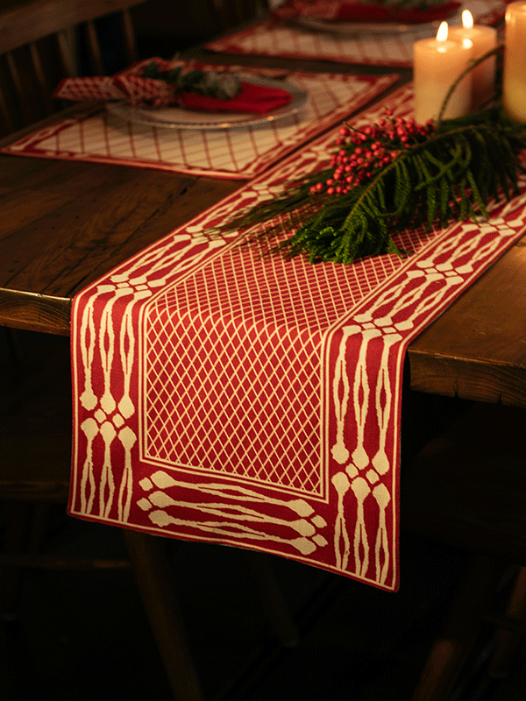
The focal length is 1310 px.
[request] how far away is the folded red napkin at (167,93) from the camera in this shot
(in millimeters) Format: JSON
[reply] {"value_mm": 1779}
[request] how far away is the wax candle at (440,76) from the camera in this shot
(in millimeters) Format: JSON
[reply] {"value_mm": 1647}
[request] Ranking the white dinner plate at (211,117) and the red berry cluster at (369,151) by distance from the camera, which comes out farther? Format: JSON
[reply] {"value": "white dinner plate"}
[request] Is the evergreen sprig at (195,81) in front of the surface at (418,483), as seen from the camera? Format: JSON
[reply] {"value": false}
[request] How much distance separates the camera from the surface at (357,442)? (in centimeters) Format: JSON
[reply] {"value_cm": 130.4}
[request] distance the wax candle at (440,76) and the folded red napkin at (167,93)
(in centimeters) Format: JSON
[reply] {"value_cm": 37.7}
